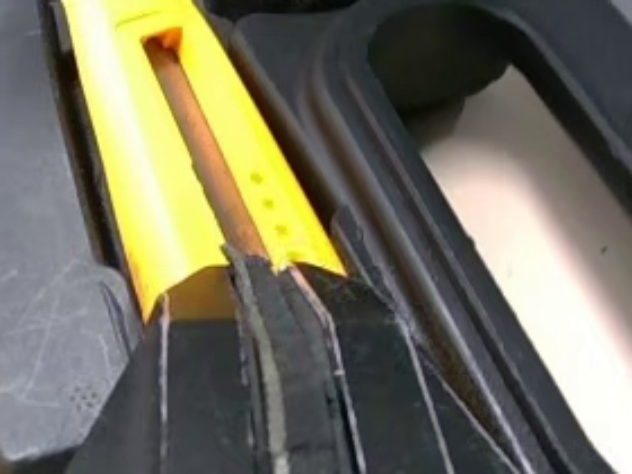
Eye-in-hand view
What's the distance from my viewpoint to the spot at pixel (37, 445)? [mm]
100 millimeters

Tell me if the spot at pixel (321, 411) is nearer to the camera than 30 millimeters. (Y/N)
N

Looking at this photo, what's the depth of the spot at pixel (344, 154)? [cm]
13.3 centimeters

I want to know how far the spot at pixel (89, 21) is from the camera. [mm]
146 millimeters

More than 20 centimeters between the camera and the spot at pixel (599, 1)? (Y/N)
N

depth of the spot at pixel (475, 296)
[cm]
11.3 centimeters

